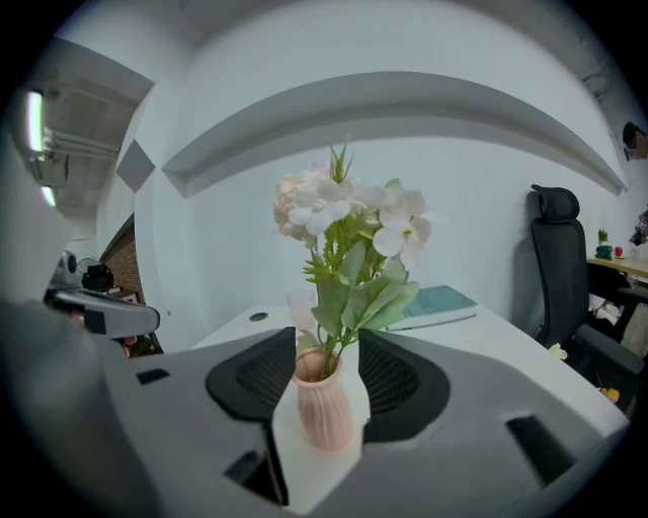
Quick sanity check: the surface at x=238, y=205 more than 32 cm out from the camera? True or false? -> True
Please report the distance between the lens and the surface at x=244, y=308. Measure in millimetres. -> Around 631 mm.
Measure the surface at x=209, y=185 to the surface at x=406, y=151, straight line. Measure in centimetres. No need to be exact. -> approx 88 cm
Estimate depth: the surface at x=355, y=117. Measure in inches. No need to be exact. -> Maybe 18 in.
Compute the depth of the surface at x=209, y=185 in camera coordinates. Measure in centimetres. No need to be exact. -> It's about 61 cm away.
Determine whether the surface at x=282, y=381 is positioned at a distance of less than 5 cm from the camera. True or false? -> False
